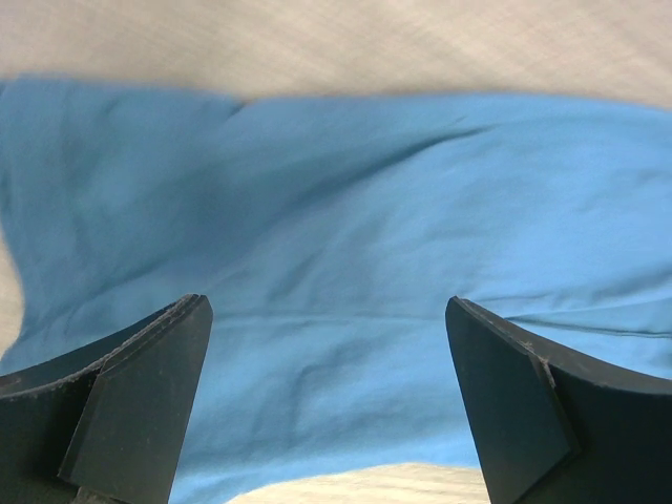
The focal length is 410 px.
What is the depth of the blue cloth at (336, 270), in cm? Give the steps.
True size ≈ 19.6 cm
Opposite edges: (336, 98), (336, 470)
Apparent size = 470 − 98 = 372 px
Depth = focal length × true size / apparent size = 410 × 19.6 / 372 = 21.6 cm
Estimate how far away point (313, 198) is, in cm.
20.3
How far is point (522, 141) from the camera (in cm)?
22.7
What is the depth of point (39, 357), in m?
0.18
